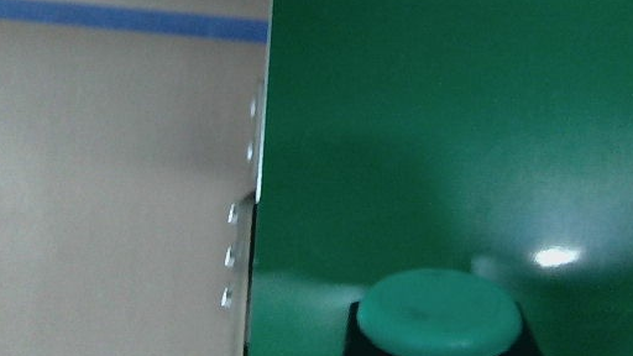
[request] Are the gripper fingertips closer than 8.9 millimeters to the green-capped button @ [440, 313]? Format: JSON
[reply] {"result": false}
